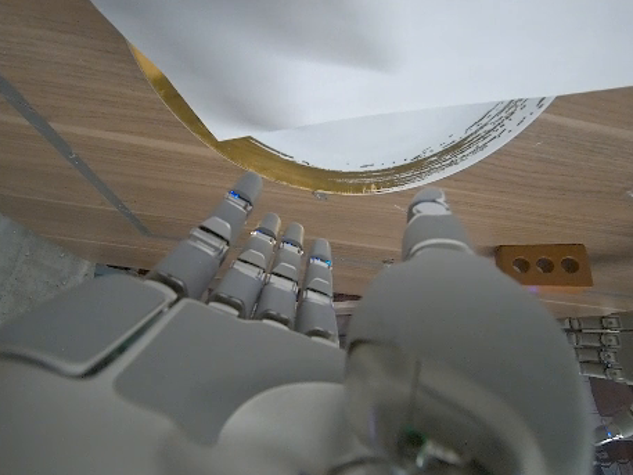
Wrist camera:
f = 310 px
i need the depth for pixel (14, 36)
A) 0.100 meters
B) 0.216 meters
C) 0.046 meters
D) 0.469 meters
B) 0.216 meters
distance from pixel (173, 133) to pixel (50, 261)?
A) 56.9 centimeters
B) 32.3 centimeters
A) 56.9 centimeters
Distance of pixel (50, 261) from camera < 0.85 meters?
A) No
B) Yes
B) Yes
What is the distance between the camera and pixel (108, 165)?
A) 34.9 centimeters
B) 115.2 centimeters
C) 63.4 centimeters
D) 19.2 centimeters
A) 34.9 centimeters
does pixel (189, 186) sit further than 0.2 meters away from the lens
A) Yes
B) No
A) Yes
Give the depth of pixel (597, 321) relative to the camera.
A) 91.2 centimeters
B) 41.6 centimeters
B) 41.6 centimeters
